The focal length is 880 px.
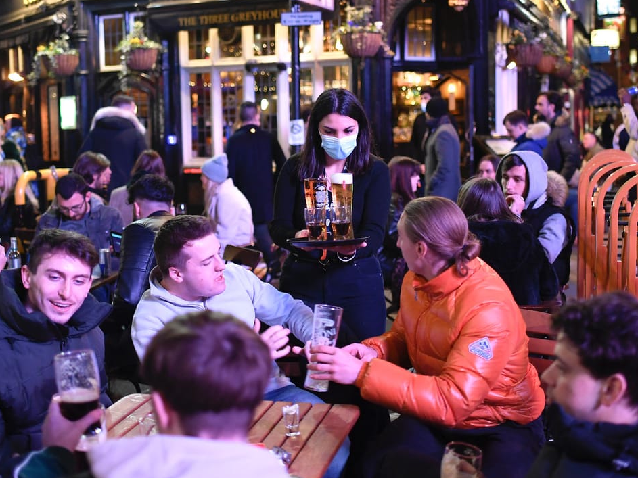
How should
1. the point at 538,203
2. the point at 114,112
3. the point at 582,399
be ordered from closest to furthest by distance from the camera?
the point at 582,399 → the point at 538,203 → the point at 114,112

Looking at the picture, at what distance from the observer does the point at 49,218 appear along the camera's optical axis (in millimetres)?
6973

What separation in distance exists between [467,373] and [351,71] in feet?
37.8

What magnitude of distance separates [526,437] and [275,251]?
674cm

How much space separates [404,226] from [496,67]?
12813 millimetres

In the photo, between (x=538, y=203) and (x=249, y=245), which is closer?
(x=538, y=203)

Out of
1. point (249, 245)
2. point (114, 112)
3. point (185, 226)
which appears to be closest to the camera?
point (185, 226)

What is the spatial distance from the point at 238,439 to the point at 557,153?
10.0m

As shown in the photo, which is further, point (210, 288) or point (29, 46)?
point (29, 46)

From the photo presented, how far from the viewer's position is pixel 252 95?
596 inches

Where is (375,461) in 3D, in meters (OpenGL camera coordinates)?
(0.21, -0.82, -3.21)

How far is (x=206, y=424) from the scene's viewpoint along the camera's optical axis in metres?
1.78

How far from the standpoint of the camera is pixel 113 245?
702cm

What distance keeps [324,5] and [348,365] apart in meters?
7.31

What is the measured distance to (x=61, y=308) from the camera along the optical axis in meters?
3.22

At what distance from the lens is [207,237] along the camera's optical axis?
3.61m

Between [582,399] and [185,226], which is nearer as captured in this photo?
[582,399]

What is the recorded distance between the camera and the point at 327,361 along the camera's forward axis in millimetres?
3098

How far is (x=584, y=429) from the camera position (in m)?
2.06

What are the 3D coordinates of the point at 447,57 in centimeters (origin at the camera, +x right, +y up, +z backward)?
(221, 311, -1505)

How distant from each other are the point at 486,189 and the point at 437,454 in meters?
2.21

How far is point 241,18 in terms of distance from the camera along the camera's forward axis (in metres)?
14.7

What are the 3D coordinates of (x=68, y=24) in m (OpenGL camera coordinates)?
(-4.71, 4.04, -16.70)
